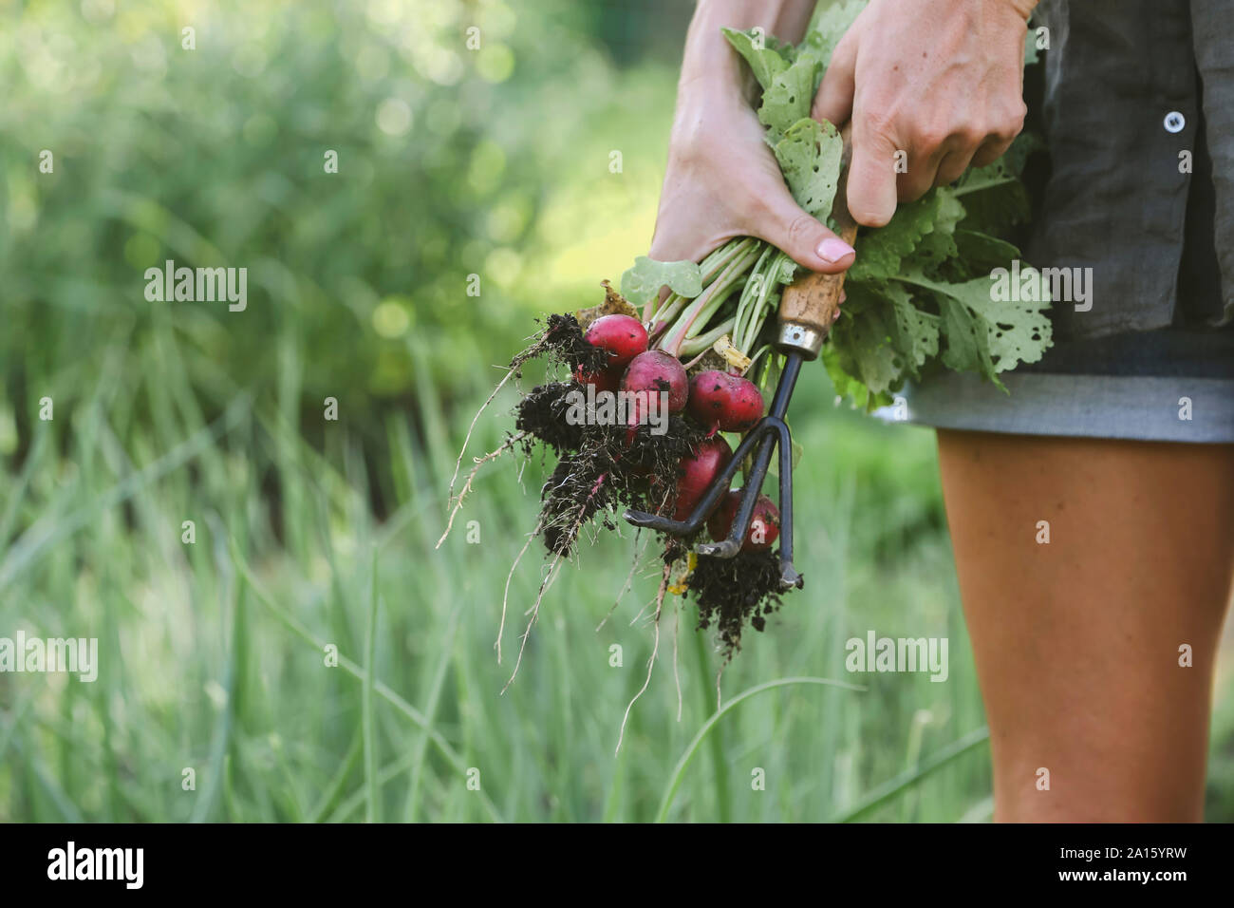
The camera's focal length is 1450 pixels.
Q1. check: width of the wooden tool handle at pixel 815,288 < 0.06 meters?
(A) Yes
(B) No
A1. A

Q2. Compute the real length of the red radish at pixel 699,473.
(A) 0.049 meters
(B) 0.080 meters
(C) 0.131 meters
(D) 0.030 meters
A2. A

Q3. How long is the wooden tool handle at pixel 815,288, measured along its longest visible side?
(A) 0.070 meters
(B) 0.040 meters
(C) 0.023 meters
(D) 0.121 meters
A3. D

